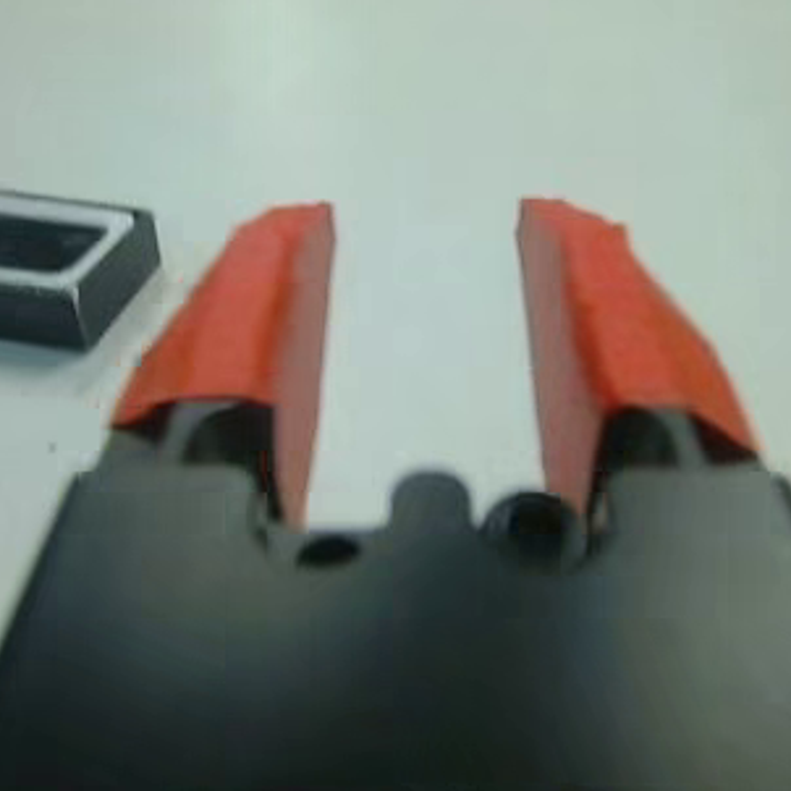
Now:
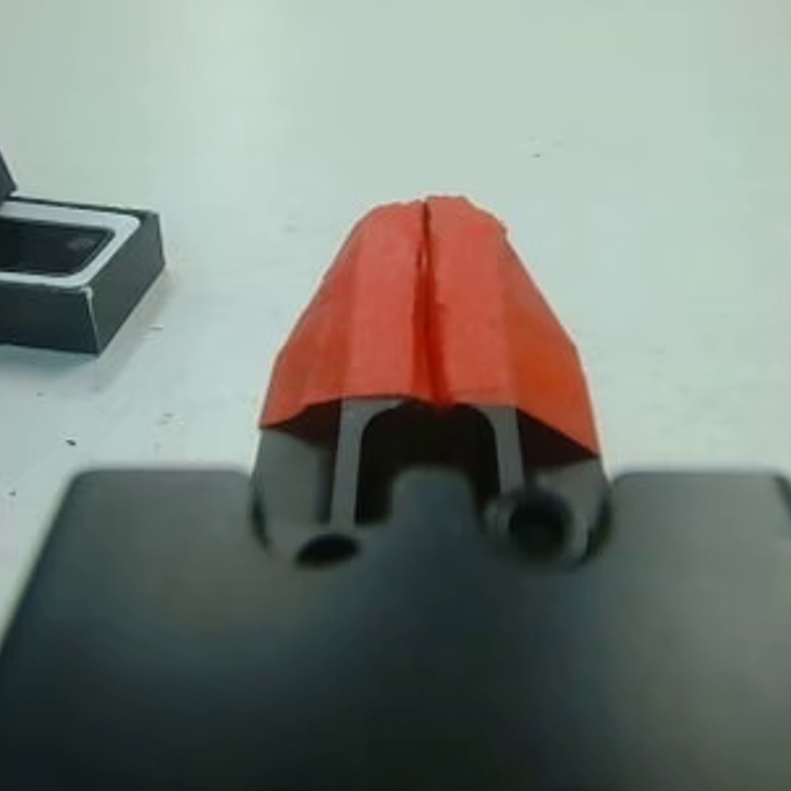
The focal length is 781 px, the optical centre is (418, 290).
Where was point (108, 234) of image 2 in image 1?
[101, 232]
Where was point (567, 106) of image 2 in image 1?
[587, 97]
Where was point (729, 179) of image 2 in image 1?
[750, 179]
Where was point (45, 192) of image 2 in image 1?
[47, 186]
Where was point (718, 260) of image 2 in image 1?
[729, 268]
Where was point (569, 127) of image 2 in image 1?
[588, 120]
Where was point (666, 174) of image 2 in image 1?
[684, 173]
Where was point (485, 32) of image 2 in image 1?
[512, 17]
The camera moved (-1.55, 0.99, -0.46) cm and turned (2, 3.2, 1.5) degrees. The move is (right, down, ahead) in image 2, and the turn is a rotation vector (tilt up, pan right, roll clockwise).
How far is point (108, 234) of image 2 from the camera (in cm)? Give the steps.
In image 1: (101, 232)
Lens distortion: small
Corrected for the turn = (101, 232) rotated by (-2, -3.2, -1.5) degrees = (49, 267)
Shift in x = 49 - 108 = -59 px
Pixels from centre = 49 - 418 = -369 px
Depth = (focal length · move right - pixels from centre · move ahead) / shift = (781 · (-1.55) - (-369) · (-0.46)) / (-59) = (-1210.55 - 169.74) / (-59) = -1380.29 / (-59) = 23.4 cm
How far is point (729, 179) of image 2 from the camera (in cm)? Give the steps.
In image 1: (750, 179)
Lens distortion: small
Corrected for the turn = (750, 179) rotated by (-2, -3.2, -1.5) degrees = (696, 201)
Shift in x = 696 - 729 = -33 px
Pixels from centre = 696 - 418 = 278 px
Depth = (focal length · move right - pixels from centre · move ahead) / shift = (781 · (-1.55) - 278 · (-0.46)) / (-33) = (-1210.55 - (-127.88)) / (-33) = -1082.67 / (-33) = 32.8 cm
